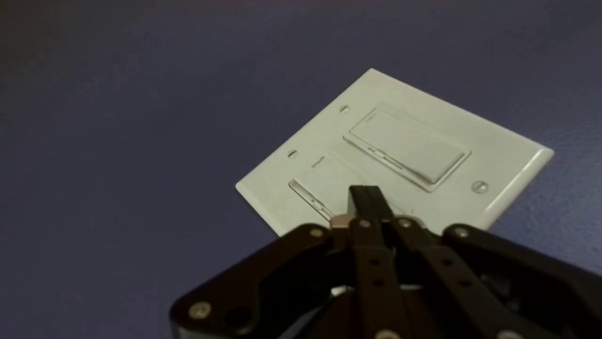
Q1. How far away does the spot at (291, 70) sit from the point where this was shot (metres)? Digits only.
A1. 0.308

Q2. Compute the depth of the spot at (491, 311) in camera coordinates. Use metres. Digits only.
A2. 0.076

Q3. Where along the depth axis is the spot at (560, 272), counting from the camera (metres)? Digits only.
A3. 0.098

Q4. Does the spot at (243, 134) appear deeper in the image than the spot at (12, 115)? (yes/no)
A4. No

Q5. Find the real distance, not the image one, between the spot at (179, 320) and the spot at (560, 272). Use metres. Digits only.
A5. 0.104

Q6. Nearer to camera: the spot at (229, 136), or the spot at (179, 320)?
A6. spot at (179, 320)

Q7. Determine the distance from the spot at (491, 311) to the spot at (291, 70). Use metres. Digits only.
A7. 0.266

